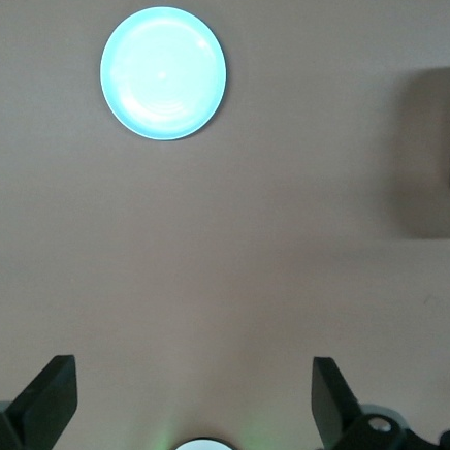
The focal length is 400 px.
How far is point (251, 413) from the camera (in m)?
0.717
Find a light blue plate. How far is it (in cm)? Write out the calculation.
Location: (164, 74)
Endpoints: (163, 7), (163, 139)
Apparent size = 139 - 7 = 132 px
Real size: about 18.6 cm
Distance = focal length * real size / apparent size = 400 * 18.6 / 132 = 56.4 cm
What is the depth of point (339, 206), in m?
0.633
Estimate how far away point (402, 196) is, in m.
0.625
